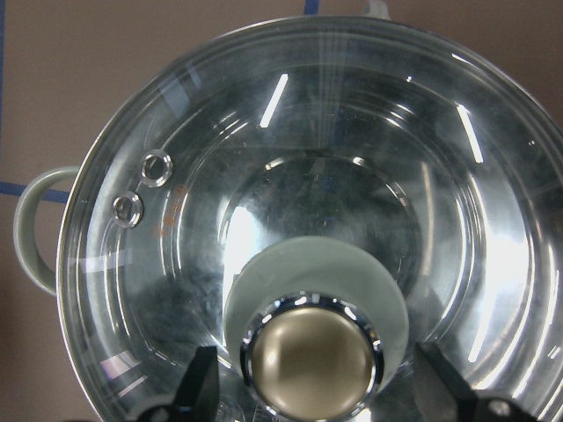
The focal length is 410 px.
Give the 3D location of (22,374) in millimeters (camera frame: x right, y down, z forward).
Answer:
(-231, 145, 352)

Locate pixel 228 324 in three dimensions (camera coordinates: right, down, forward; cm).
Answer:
(-2.1, 4.2, 14.6)

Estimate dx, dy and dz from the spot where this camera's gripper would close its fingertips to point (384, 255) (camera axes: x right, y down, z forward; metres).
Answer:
(0.054, -0.029, 0.111)

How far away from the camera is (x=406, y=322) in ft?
0.484

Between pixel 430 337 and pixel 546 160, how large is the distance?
12.7 cm

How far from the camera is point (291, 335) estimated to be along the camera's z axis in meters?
0.121

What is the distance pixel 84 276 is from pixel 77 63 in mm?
197

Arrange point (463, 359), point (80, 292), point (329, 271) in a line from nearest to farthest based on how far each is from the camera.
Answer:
point (329, 271)
point (80, 292)
point (463, 359)

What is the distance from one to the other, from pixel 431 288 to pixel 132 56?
27.1 cm

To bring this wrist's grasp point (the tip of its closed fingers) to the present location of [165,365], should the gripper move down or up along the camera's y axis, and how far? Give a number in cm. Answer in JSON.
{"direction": "down", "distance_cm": 2.3}

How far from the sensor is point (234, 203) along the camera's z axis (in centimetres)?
26.1

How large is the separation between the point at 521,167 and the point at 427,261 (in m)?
0.092

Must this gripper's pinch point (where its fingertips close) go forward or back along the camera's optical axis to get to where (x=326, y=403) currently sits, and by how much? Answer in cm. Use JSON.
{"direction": "back", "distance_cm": 3.8}

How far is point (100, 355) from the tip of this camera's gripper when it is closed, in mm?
109

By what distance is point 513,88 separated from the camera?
0.169 metres

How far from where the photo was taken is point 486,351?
21.4 cm

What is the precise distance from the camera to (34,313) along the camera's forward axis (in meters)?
0.343

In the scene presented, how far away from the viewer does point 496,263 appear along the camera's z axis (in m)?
0.217

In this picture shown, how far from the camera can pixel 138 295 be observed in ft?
0.696

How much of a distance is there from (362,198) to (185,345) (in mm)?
141

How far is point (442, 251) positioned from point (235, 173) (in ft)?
0.449

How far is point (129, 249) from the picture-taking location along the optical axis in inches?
8.13

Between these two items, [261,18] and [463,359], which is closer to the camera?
[463,359]

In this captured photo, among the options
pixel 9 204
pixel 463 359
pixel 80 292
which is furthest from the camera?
pixel 9 204

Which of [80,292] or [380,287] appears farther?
[80,292]

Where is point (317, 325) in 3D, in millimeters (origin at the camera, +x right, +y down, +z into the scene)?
(9, 35, 120)

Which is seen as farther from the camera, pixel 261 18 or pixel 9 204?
pixel 9 204
